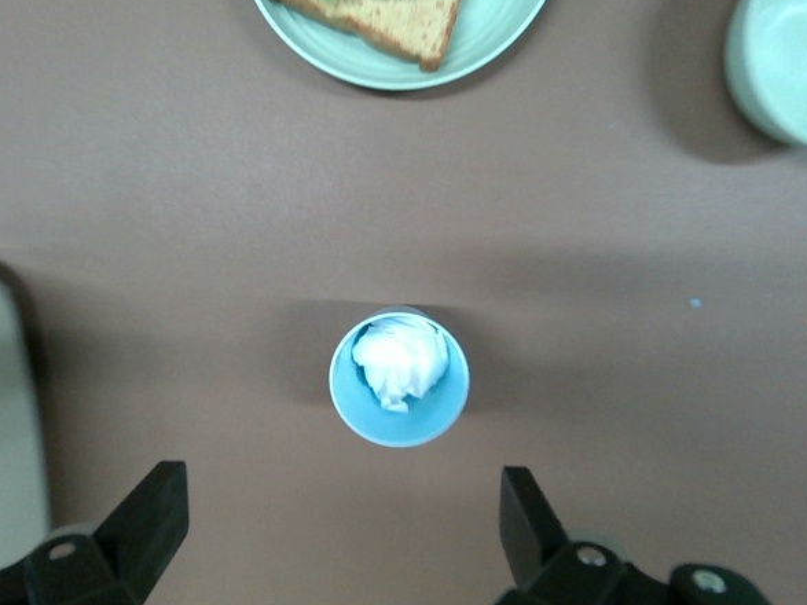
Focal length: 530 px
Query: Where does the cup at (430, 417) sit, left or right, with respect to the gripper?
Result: Hmm, right.
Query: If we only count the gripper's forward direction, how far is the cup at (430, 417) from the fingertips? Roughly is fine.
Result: 0.15 m ahead.
